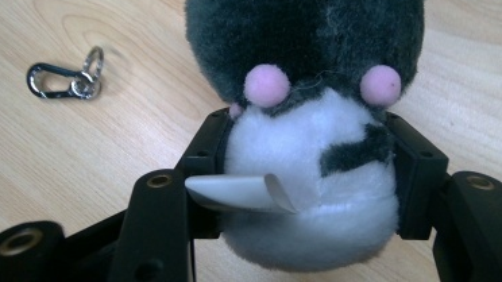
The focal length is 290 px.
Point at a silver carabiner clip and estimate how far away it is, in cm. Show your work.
Pixel: (84, 89)
Edges: (32, 90), (102, 69)
Span in pixels = sqrt((102 - 32)^2 + (90 - 69)^2) = 73 px
True span: about 4.6 cm
Distance = focal length * true span / span in pixels = 290 * 4.6 / 73 = 18.3 cm
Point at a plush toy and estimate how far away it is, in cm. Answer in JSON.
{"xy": [304, 24], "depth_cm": 6.2}
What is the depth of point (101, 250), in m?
0.062
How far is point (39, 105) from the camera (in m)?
0.193
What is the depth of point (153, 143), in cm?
17.8
